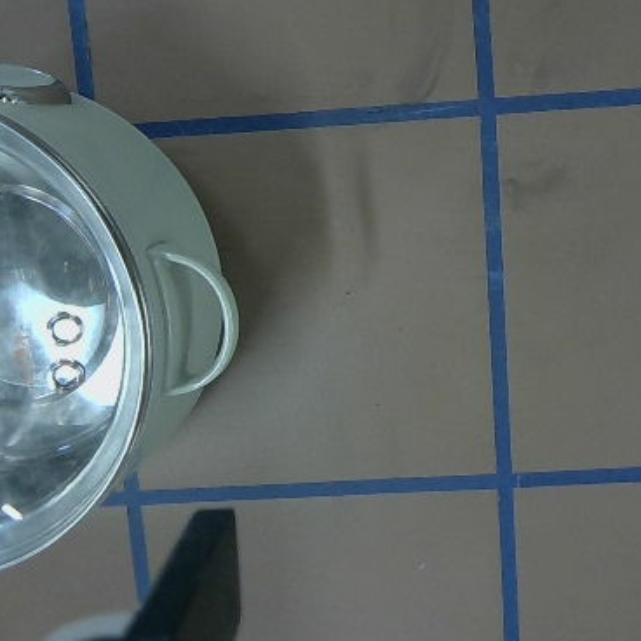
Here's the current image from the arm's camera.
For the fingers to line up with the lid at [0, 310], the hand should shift 9.4 inches left.
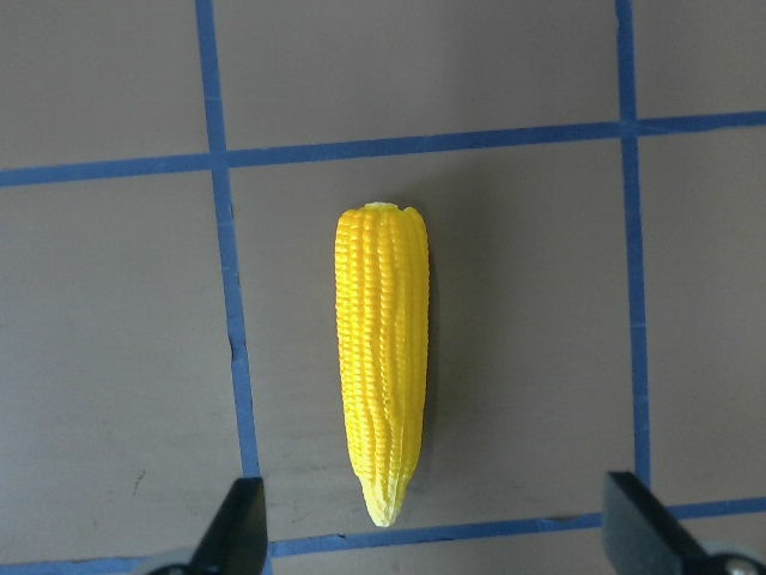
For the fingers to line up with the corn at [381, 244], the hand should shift 0.6 inches left.
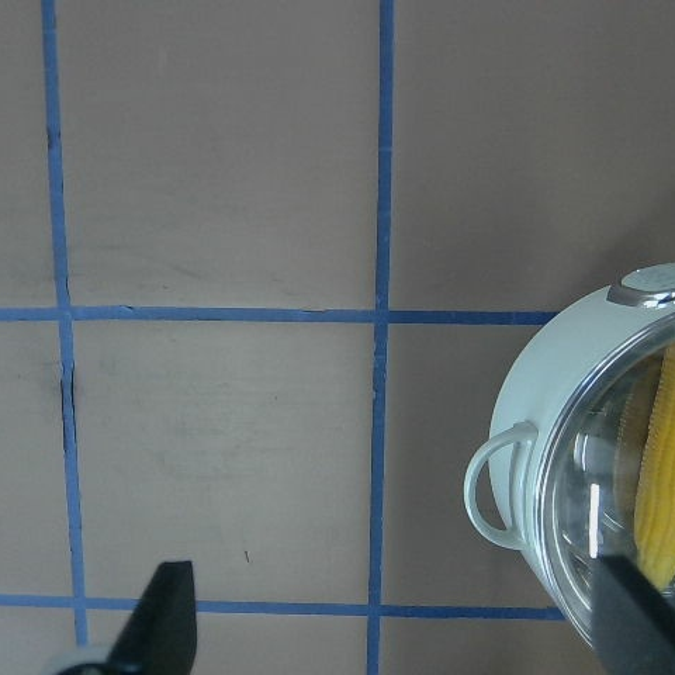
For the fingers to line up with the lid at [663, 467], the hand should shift 7.6 inches right.
